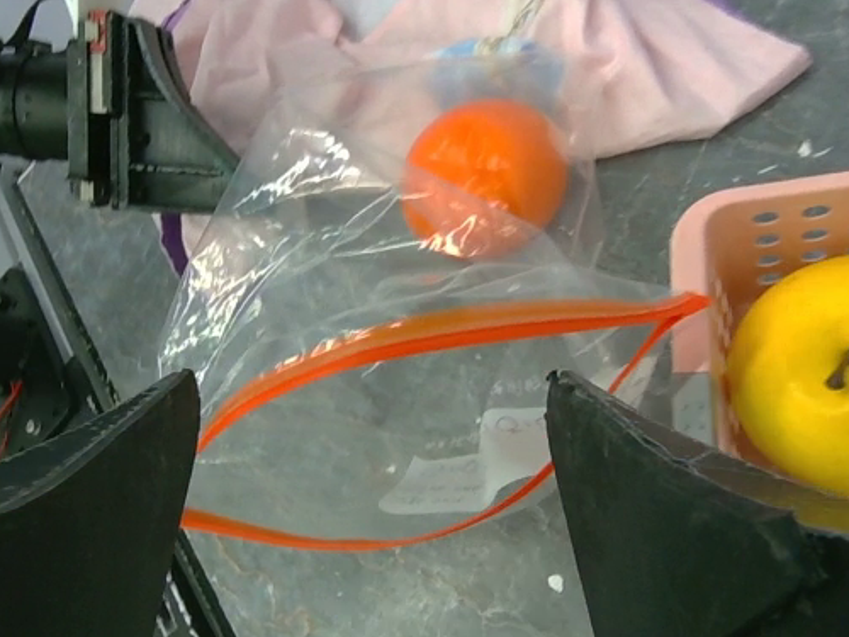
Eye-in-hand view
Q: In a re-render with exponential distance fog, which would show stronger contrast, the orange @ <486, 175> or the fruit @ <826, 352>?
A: The fruit.
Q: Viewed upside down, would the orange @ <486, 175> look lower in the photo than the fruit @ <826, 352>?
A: Yes.
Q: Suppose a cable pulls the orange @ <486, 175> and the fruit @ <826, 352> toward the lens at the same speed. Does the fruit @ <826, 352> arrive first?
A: Yes.
